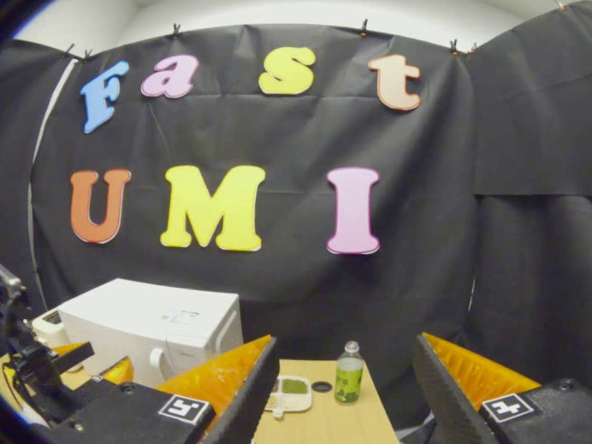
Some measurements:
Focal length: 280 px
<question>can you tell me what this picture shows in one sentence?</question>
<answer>a gripper with orange and black fingers faces a wooden table with a bottle and a small white tray, next to a white appliance, with colorful letters on a black curtain behind.</answer>
<question>the microwave oven at [154, 322] vs point [127, 336], which is further away
Reply in plain English.</question>
<answer>Of the pair the microwave oven at [154, 322] and point [127, 336], the one farther out is the microwave oven at [154, 322].</answer>
<question>Camera distance of the spot at [289, 393]? A rough figure will do. Reply in plain English.</question>
<answer>The camera is separated from the spot at [289, 393] by 55 centimeters.</answer>
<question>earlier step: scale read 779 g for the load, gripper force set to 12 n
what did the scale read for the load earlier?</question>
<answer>779 g</answer>
<question>Tell me how far into the scene point [367, 197] sits, measured from the camera. A rough figure will do. Reply in plain English.</question>
<answer>Looking through the camera, point [367, 197] is about 85 centimeters away.</answer>
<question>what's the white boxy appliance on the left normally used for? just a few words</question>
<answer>heating up food</answer>
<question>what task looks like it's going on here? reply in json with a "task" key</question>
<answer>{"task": "a gripper is facing a table with a few items on it, maybe about to pick something up; the exact task isn't clear"}</answer>
